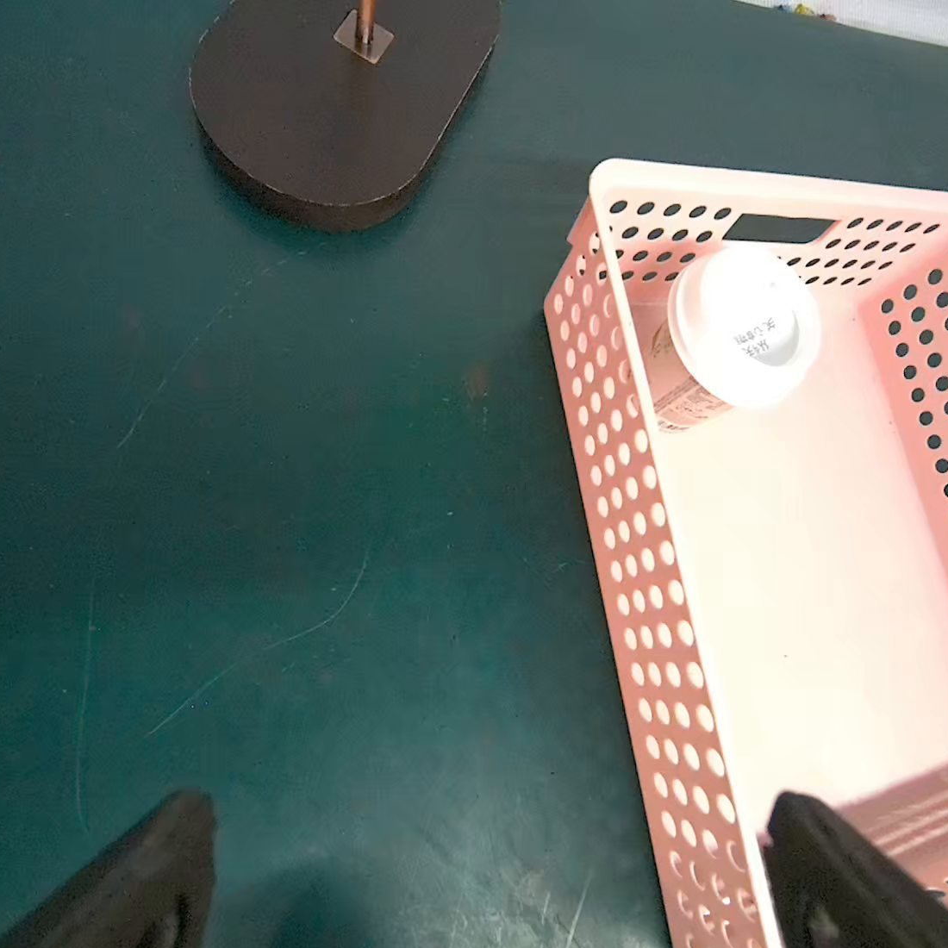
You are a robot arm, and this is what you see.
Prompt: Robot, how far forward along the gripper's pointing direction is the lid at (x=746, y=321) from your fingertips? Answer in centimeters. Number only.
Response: 20.6

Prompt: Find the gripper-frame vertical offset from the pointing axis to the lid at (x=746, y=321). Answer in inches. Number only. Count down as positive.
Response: -1.5

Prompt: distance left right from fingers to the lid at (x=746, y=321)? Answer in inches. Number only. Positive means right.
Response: 4.5

